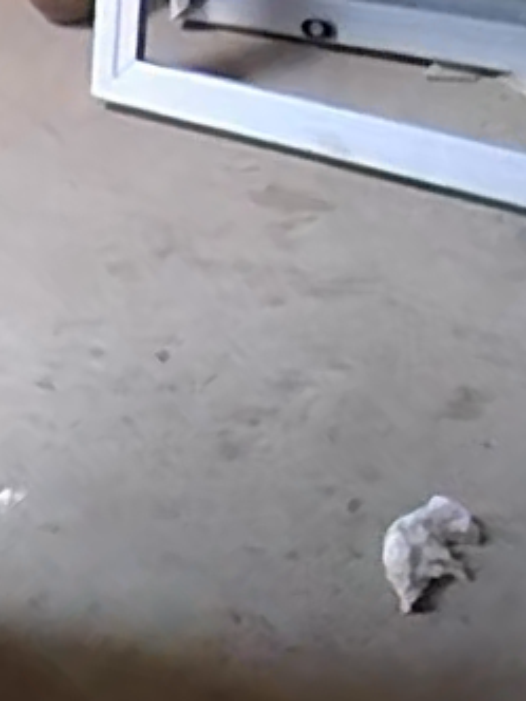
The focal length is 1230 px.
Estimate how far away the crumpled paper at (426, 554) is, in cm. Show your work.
Edges: (385, 578), (480, 525)
Actual span ≈ 6.6 cm
Span in pixels = √((480 − 385)² + (578 − 525)²) = 109 px
Depth = focal length × actual span ÷ span in pixels = 1230 × 6.6 ÷ 109 = 74.5 cm
